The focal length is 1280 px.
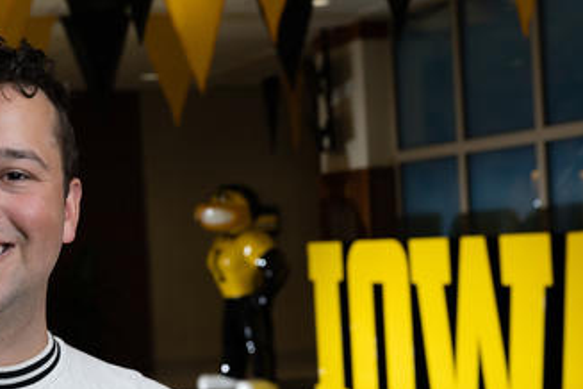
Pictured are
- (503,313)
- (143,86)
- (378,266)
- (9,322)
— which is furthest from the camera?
(143,86)

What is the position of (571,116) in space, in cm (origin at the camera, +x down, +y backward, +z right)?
(-46, -789, 168)

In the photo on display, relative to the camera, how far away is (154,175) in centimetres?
1357

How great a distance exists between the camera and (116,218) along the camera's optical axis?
1338 cm

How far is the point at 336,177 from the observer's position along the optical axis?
10320 mm

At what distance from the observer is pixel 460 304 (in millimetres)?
6959

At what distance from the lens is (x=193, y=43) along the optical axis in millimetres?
6827

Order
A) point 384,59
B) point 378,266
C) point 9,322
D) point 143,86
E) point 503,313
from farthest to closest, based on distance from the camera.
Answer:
1. point 143,86
2. point 384,59
3. point 378,266
4. point 503,313
5. point 9,322

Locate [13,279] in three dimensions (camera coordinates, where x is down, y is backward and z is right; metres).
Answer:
(0.08, -1.19, -0.26)

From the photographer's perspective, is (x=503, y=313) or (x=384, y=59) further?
(x=384, y=59)

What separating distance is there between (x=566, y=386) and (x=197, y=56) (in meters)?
2.53

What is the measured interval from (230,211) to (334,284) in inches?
38.0

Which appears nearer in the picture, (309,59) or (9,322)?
(9,322)

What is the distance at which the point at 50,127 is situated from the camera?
4.02 ft

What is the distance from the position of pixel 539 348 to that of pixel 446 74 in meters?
3.34

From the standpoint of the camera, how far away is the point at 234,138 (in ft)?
45.4

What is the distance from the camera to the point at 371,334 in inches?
319

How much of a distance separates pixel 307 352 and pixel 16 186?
1271 centimetres

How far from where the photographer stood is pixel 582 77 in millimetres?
7754

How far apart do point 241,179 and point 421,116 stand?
4.52 metres

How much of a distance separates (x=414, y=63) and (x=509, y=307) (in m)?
3.24

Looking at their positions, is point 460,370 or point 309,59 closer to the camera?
point 460,370

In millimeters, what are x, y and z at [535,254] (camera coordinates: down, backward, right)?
(299, -6464, 1213)
